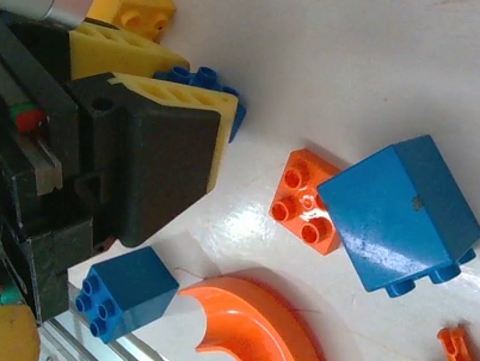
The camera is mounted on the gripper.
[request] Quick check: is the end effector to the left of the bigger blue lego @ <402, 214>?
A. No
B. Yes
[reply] B. Yes
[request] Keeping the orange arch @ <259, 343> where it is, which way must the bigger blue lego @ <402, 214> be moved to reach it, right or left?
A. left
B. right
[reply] A. left
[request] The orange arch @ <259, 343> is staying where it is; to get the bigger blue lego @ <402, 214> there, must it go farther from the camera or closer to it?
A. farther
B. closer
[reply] A. farther
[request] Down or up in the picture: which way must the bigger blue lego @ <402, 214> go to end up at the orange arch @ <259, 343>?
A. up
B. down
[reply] B. down
